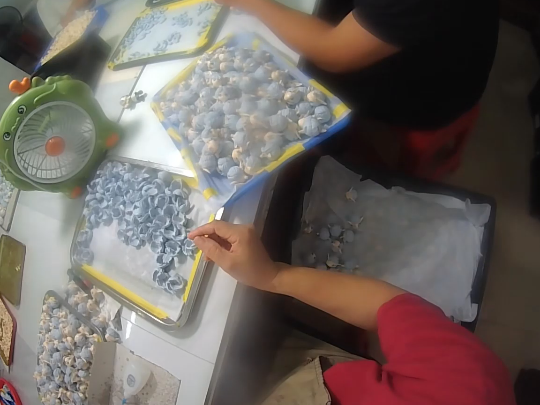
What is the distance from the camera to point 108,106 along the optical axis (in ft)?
2.148

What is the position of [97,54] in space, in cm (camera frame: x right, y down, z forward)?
(-51.2, -47.1, 67.7)

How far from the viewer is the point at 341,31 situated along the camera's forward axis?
411 mm

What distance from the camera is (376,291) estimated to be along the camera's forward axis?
0.376 m

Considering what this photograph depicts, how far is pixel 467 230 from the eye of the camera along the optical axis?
54.0 cm

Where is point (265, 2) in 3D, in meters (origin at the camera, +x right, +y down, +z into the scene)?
(-0.004, -0.379, 0.446)

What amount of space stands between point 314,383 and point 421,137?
71.1cm

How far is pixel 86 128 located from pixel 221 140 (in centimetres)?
39.4

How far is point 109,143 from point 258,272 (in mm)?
464

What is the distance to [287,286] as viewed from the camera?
373mm

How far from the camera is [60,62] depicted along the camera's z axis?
2.155 ft

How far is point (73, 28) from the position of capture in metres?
0.841

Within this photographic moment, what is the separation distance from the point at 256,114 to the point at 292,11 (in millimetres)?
234

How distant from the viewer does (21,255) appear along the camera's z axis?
0.660 m

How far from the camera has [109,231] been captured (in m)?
0.521

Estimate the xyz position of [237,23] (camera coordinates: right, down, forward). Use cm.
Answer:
(-6.8, -41.0, 56.1)
